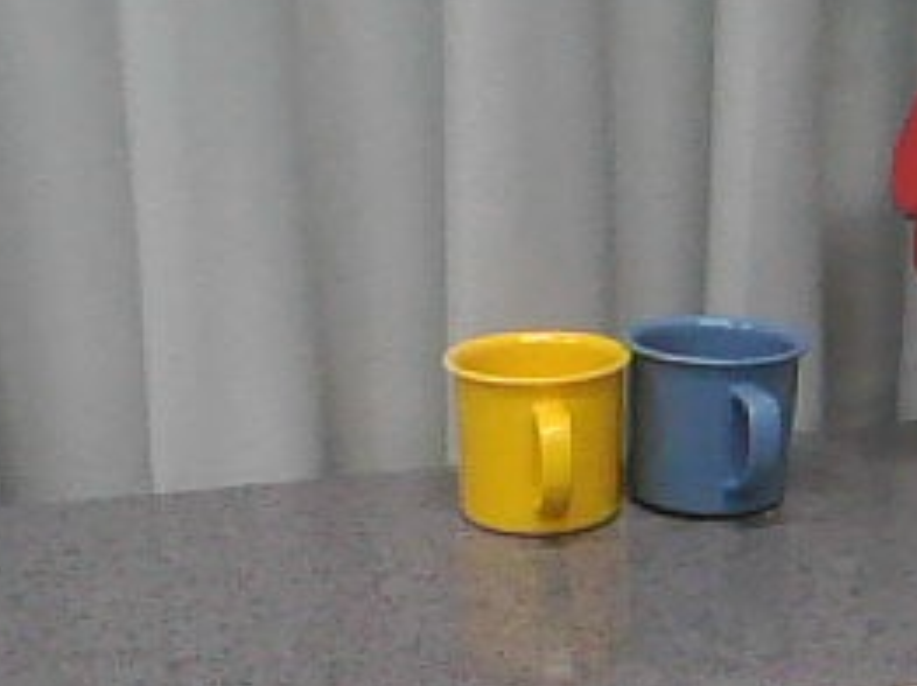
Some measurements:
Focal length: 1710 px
What's the yellow mug at (537, 393)'s width? (Unit: metres) Answer in a sentence.
Answer: A grasp on the yellow mug at (537, 393) requires a jaw opening of about 0.065 m.
How wide is the blue mug at (715, 376) where the fingers would close on it? (Unit: metres) Answer in a sentence.
Answer: Side to side, the width of the blue mug at (715, 376) is about 0.067 m.
What's the z-distance of the blue mug at (715, 376) from the camera? (Unit: metres) Answer in a sentence.
Answer: By my estimate, the blue mug at (715, 376) is 0.677 m from the camera.
At what distance from the camera does the yellow mug at (537, 393) appear? (Unit: metres) Answer in a sentence.
Answer: From the lens, the yellow mug at (537, 393) is about 0.664 m away.
